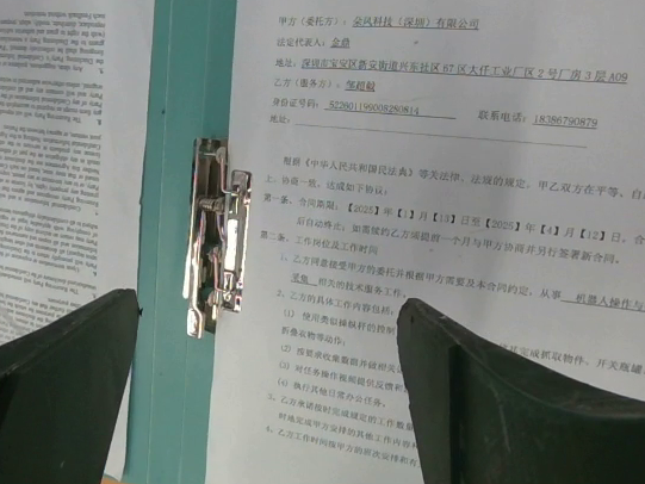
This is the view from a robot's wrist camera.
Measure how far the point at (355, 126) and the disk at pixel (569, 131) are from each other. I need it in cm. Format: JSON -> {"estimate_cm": null}
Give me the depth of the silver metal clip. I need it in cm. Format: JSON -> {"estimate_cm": 25.6}
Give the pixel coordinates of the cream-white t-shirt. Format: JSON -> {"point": null}
